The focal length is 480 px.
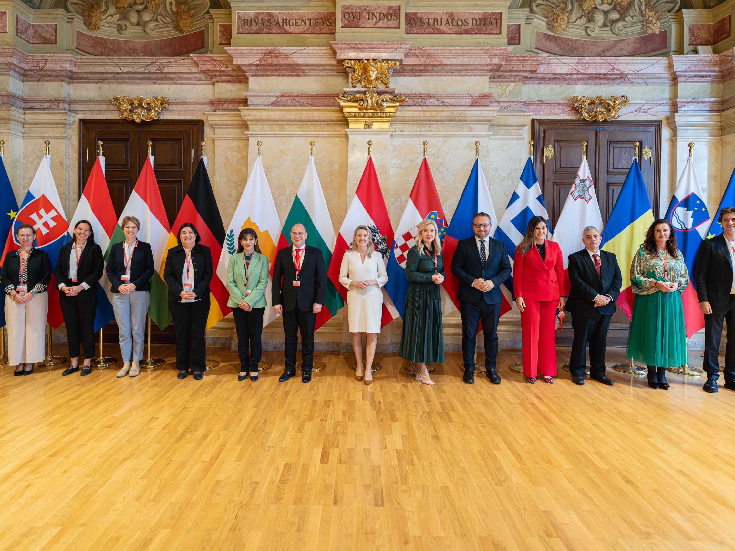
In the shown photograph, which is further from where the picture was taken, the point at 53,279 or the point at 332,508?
the point at 53,279

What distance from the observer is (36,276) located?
5049mm

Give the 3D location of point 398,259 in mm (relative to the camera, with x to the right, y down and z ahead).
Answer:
(348, -182, 5399)

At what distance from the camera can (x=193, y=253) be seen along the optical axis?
499 cm

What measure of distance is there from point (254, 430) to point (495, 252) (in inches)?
115

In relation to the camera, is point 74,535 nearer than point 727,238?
Yes

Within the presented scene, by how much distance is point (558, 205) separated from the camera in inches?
258

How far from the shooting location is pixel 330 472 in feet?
9.71

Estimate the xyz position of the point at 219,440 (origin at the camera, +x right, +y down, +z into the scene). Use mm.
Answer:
(-1061, 1180, 3425)

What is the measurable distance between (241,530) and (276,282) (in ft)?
9.47

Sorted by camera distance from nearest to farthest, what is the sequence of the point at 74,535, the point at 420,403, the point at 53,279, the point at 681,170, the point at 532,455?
the point at 74,535 < the point at 532,455 < the point at 420,403 < the point at 53,279 < the point at 681,170

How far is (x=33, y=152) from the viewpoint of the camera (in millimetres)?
6480

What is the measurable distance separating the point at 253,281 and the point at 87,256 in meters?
1.80

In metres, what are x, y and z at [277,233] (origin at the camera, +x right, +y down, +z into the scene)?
(-1.05, -0.49, 5.56)

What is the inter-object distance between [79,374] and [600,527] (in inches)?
198

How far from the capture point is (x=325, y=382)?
492cm

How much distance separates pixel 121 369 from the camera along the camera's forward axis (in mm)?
5157

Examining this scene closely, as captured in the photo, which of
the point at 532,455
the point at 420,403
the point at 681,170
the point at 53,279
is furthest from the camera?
the point at 681,170

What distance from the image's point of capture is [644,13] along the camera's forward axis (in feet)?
21.8

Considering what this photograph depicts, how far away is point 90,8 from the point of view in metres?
6.70

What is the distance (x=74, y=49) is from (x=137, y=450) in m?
6.05

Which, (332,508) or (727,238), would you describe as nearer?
(332,508)

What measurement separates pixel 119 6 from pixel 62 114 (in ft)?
5.77
